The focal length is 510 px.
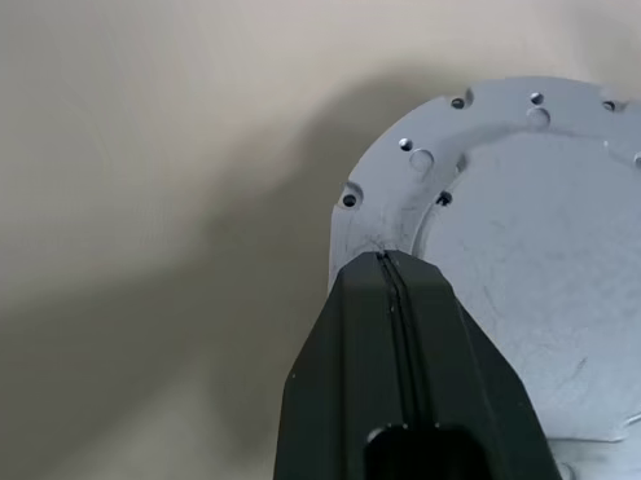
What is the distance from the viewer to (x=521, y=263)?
0.100 m

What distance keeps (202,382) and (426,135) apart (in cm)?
7.3

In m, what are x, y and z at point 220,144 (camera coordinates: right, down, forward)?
(-0.025, -0.024, 0.128)

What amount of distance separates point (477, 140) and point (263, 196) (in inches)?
2.08

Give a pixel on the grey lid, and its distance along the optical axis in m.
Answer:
[573,287], 0.099 m

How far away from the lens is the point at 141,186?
0.119 m

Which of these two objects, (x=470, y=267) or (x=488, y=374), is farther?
(x=470, y=267)

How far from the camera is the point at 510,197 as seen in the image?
0.343 ft

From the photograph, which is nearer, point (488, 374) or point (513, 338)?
point (488, 374)

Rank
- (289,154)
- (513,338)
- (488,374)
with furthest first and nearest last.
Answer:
(289,154) > (513,338) > (488,374)

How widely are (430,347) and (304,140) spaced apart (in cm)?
8.5

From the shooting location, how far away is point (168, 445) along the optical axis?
0.107 m

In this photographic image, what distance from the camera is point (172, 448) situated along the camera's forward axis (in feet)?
0.352

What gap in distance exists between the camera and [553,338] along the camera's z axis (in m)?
0.096

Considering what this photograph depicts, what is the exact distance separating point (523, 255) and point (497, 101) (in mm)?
36

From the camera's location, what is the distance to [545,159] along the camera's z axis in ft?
0.351

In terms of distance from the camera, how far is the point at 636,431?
0.093 meters

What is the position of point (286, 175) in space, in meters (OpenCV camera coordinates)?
(-0.009, -0.017, 0.132)
